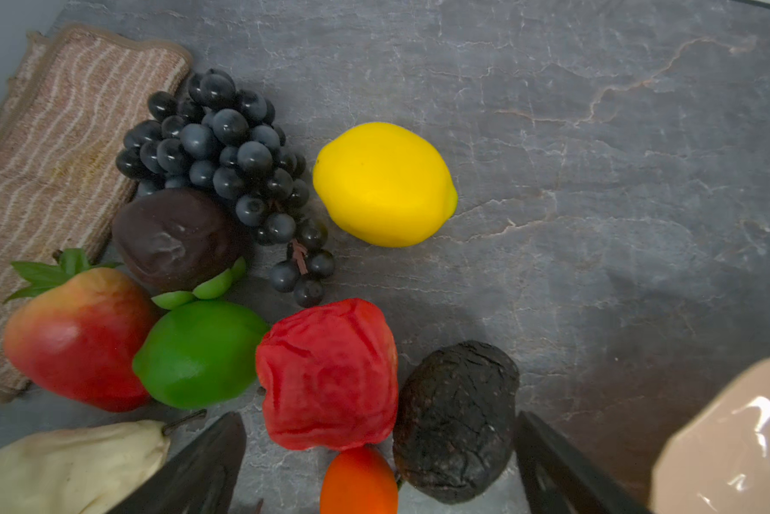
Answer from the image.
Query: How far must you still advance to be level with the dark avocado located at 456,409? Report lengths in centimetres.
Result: approx. 2.8 centimetres
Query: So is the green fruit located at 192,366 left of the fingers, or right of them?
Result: left
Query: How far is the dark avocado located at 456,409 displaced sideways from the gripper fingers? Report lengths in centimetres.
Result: right 3.6 centimetres
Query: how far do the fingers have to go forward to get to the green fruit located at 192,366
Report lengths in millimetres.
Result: approx. 45 millimetres
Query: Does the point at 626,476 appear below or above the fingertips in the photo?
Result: below
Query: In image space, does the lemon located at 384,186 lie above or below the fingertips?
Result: above
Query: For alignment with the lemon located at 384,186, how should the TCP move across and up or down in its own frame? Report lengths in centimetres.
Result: right 0.4 centimetres / up 5.1 centimetres
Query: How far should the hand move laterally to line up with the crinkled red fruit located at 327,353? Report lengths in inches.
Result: left 0.9 inches
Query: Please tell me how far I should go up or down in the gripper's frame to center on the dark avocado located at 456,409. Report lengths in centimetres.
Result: down 2.9 centimetres
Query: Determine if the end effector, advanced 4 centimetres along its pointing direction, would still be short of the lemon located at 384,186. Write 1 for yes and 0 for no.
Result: 1
